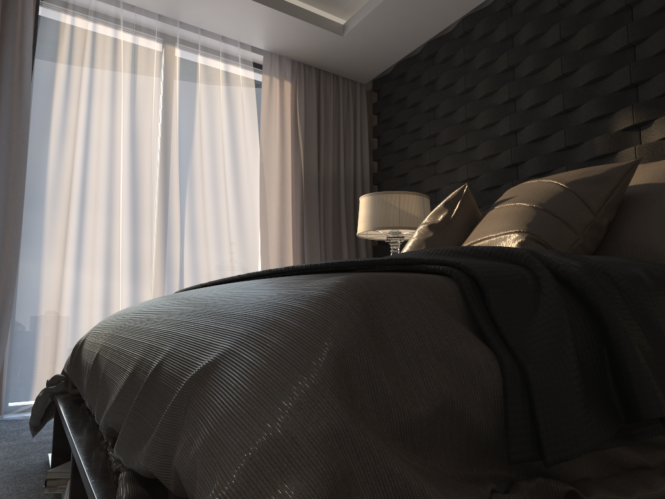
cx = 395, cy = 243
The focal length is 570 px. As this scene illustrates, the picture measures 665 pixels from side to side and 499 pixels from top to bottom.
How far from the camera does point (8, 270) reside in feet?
9.85

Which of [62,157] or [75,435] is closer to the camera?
[75,435]

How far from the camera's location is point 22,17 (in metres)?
3.22

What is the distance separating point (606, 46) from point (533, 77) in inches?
19.4

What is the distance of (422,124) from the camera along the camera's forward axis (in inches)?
164

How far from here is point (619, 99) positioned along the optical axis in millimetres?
2761

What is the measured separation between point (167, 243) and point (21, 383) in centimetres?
111

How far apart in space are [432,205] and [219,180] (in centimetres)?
148

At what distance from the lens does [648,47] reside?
265 centimetres

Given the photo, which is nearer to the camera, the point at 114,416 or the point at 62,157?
the point at 114,416

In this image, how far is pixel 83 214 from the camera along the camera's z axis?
335 cm

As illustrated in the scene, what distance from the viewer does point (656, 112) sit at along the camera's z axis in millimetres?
2585

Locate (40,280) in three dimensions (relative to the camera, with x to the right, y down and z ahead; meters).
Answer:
(-1.96, 0.20, 3.16)

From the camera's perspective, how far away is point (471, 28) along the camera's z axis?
3.75 metres

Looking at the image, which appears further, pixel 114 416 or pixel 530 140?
pixel 530 140

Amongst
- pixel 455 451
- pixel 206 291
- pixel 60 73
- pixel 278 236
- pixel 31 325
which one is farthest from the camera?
pixel 278 236

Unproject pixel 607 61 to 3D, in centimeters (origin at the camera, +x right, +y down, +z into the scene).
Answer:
(105, -90, 282)

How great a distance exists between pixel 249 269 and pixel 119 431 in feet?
10.2

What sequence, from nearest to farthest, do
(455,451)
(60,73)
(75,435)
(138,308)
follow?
(455,451) → (75,435) → (138,308) → (60,73)

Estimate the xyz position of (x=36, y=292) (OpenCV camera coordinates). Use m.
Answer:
(-1.98, 0.27, 3.15)

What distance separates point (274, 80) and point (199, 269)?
1.53m

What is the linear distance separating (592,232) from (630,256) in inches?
5.4

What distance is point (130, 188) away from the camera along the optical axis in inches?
141
